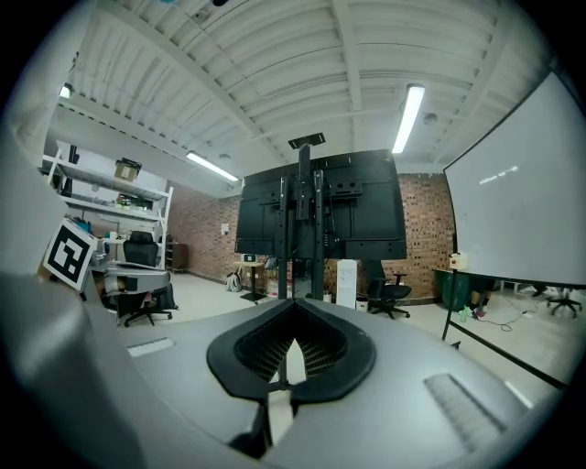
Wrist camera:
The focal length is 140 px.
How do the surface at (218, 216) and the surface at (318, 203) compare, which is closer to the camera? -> The surface at (318, 203).
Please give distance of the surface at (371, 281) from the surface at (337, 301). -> 2.0ft.
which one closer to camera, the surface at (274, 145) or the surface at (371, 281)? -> The surface at (371, 281).
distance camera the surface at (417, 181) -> 6.7ft.
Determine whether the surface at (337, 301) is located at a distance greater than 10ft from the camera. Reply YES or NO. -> NO.
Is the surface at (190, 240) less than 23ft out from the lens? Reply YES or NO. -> YES.
